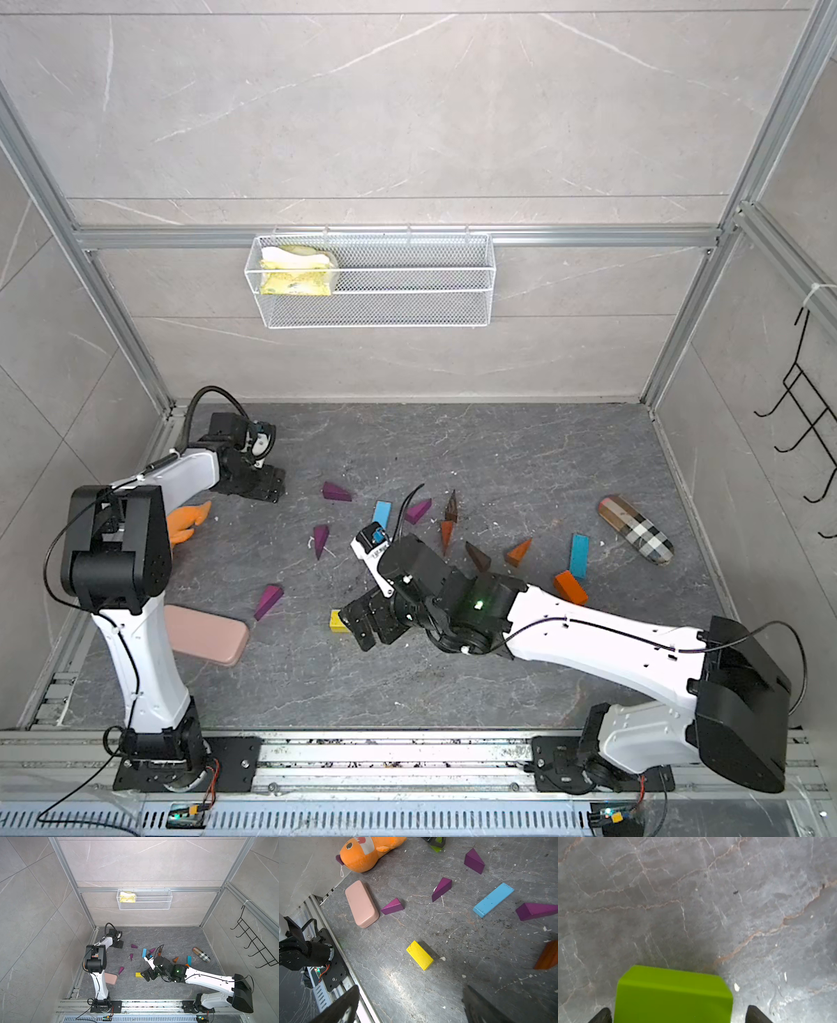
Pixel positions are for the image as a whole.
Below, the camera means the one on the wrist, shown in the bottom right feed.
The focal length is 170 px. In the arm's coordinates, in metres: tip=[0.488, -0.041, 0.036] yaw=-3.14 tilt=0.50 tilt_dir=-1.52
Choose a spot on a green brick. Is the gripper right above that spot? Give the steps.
Green brick: at (673, 1008)
Where the gripper would land: (678, 1018)
Offset right in the image ≈ -0.002 m
Offset up in the image ≈ 0.012 m
Image right, in the arm's axes = (cos(yaw), sin(yaw)) = (cos(-3.14), sin(-3.14)) = (-1.000, -0.002)
Image up, in the arm's axes = (-sin(yaw), cos(yaw)) = (0.002, -1.000)
Move = offset right · image right + offset up · image up = -0.002 · (-1.000, -0.002) + 0.012 · (0.002, -1.000) = (0.002, -0.012) m
Target = tip + move = (0.488, -0.041) + (0.002, -0.012) = (0.490, -0.053) m
Distance to move = √(0.002² + (-0.012)²) = 0.012 m
Lined up (within 0.02 m)? 0.012 < 0.02, so yes
